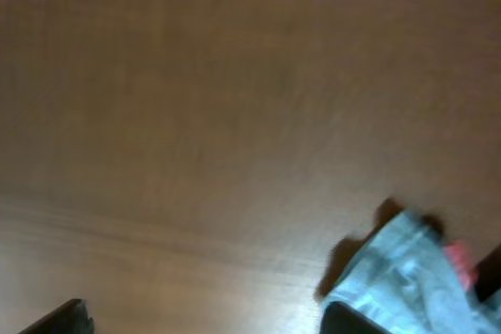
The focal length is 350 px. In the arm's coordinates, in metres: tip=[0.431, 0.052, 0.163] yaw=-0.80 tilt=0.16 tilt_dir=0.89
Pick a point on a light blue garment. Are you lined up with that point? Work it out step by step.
Light blue garment: pixel (398, 284)
Going straight down, the gripper lands at: (210, 176)
Error right in the picture ≈ 0.140 m
Error up in the picture ≈ -0.074 m
Picture right, in the arm's axes = (cos(yaw), sin(yaw)) = (cos(-0.80), sin(-0.80)) = (0.697, -0.717)
Picture up, in the arm's axes = (-sin(yaw), cos(yaw)) = (0.717, 0.697)
Move = error right × picture right + error up × picture up = 0.140 × (0.697, -0.717) + (-0.074) × (0.717, 0.697) = (0.045, -0.152) m
Target = tip + move = (0.431, 0.052) + (0.045, -0.152) = (0.476, -0.100) m
Distance to move = √(0.045² + (-0.152)²) = 0.159 m
Lined up (within 0.02 m)? 0.159 ≥ 0.02, so no
